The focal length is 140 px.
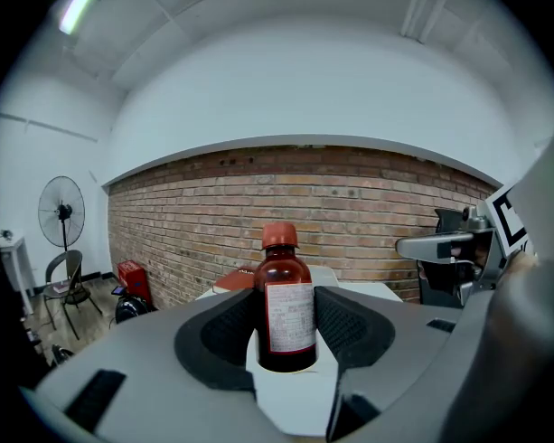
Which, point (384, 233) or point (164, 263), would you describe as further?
point (164, 263)

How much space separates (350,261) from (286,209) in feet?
1.348

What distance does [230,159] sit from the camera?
2.415ft

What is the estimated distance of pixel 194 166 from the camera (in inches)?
31.44

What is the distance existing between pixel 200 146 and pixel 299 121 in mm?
519

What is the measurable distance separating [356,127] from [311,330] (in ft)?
2.218

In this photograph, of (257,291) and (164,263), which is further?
(164,263)

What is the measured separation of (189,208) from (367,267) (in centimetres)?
109.0

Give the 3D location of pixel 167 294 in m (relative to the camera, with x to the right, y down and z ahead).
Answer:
(-0.930, 0.613, 0.901)

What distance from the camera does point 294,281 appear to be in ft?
0.269

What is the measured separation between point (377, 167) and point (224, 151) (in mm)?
850

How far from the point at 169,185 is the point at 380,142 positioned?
51.72 inches

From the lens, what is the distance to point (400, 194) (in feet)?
1.767

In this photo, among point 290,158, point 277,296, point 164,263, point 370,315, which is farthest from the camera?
point 164,263

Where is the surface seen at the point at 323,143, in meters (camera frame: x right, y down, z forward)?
(0.216, -0.364, 0.564)

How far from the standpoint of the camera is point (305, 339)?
7.1cm

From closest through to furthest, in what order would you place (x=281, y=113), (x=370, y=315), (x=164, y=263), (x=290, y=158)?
(x=370, y=315), (x=281, y=113), (x=290, y=158), (x=164, y=263)

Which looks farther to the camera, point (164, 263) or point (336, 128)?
point (164, 263)

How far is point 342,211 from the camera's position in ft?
2.006

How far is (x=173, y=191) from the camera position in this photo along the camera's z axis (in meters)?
0.845

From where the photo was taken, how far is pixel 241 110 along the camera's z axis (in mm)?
564

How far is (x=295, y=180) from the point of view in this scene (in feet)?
2.161

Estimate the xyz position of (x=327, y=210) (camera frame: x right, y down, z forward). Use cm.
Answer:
(24.1, -5.4, 62.6)
